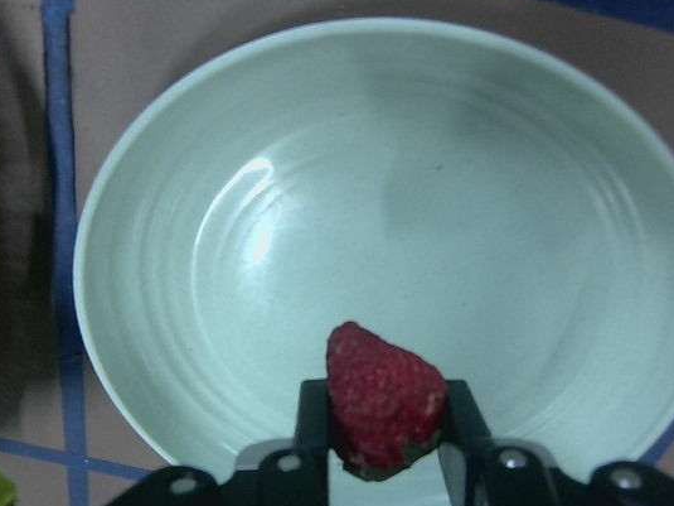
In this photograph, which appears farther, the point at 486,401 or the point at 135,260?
the point at 486,401

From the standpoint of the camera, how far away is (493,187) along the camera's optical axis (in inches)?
6.89

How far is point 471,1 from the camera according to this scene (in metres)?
0.158

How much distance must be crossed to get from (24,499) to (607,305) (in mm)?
279

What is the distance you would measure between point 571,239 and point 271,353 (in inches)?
4.32

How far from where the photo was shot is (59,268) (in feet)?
0.700

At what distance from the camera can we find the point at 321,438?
12.1 centimetres

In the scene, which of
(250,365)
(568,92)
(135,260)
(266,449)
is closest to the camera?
(266,449)

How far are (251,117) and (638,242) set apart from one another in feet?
0.385

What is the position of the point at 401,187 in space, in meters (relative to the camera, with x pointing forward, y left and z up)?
(0.179, -0.019, 0.020)

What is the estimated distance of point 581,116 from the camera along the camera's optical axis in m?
0.150

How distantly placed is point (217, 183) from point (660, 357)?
15.1 cm

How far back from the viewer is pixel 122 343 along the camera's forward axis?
0.652 ft

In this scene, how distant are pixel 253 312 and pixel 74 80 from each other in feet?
0.301

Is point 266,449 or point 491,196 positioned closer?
point 266,449

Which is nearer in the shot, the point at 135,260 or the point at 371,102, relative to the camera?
the point at 371,102

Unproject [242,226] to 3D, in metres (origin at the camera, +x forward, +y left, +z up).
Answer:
(0.189, 0.030, 0.008)

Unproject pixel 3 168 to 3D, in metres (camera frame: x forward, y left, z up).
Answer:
(0.195, 0.109, 0.028)

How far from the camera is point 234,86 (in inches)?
6.02

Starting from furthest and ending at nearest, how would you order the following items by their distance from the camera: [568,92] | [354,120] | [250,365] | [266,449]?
[250,365], [354,120], [568,92], [266,449]

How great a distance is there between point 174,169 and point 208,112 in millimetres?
22

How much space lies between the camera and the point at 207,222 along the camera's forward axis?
187 millimetres

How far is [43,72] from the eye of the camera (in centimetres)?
17.8
